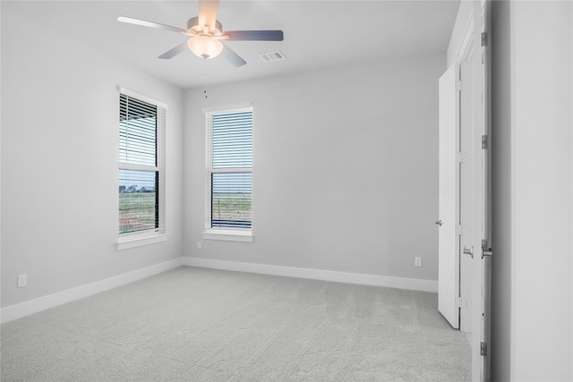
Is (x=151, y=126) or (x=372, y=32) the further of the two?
(x=151, y=126)

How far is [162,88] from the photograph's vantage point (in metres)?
4.64

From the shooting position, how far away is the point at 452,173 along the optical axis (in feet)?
8.87

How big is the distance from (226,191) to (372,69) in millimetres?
2737

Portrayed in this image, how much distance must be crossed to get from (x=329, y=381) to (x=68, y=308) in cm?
275

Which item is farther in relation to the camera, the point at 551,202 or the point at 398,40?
the point at 398,40

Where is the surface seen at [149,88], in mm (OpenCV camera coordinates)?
(-1924, -1441, 4398)

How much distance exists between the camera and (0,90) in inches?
110

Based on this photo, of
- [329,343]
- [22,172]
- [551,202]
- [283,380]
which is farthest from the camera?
[22,172]

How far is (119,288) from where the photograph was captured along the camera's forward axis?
383 centimetres

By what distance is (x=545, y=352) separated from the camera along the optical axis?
1273 mm

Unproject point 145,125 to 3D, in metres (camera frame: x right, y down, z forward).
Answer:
(-1.99, -0.92, 4.44)

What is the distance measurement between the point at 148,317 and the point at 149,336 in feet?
1.48

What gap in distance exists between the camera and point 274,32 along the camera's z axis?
240cm

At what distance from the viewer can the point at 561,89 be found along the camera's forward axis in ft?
4.00

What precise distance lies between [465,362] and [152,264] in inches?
154

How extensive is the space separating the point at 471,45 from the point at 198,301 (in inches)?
136

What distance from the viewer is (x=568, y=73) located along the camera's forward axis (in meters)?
1.19

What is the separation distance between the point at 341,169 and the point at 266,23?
6.42ft

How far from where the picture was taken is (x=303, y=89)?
432cm

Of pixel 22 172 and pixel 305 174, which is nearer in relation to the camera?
pixel 22 172

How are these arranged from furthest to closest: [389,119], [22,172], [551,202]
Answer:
[389,119] → [22,172] → [551,202]

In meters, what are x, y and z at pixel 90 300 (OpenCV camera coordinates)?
(-2.12, 1.18, 3.41)
